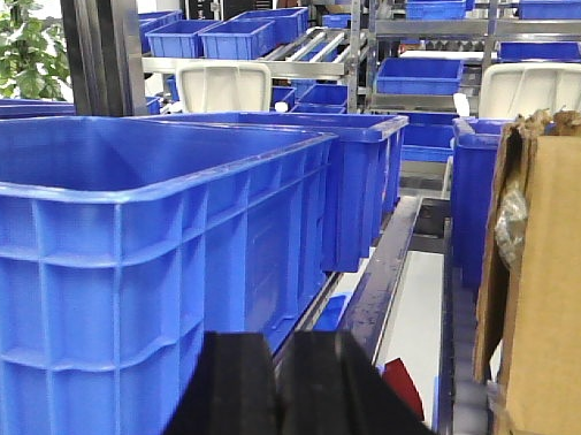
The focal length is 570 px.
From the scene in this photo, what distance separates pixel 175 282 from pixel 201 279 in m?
0.026

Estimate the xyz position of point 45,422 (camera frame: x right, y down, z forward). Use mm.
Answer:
(-107, 90, 249)

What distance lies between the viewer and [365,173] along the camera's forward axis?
23.91 inches

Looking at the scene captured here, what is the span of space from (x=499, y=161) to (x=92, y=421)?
9.21 inches

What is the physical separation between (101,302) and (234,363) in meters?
0.147

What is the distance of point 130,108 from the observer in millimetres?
896

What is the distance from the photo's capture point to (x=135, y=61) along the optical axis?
89.4cm

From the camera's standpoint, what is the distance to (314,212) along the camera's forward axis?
530mm

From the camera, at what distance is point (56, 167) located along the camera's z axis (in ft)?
2.009

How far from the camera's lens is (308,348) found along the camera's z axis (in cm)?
10.7

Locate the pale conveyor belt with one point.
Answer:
(414,307)

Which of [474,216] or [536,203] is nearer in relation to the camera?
[536,203]

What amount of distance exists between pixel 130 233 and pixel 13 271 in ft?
0.166

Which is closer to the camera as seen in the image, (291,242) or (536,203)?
(536,203)

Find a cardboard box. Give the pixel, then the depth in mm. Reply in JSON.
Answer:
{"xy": [570, 307], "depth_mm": 281}

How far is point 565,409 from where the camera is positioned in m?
0.289

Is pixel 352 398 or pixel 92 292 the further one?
pixel 92 292

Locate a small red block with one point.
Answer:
(402, 381)

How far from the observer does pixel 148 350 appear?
258mm

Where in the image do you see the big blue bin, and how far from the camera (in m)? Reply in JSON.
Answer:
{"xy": [105, 295], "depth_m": 0.230}

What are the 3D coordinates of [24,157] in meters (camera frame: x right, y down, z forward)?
(-0.267, -0.061, 0.572)
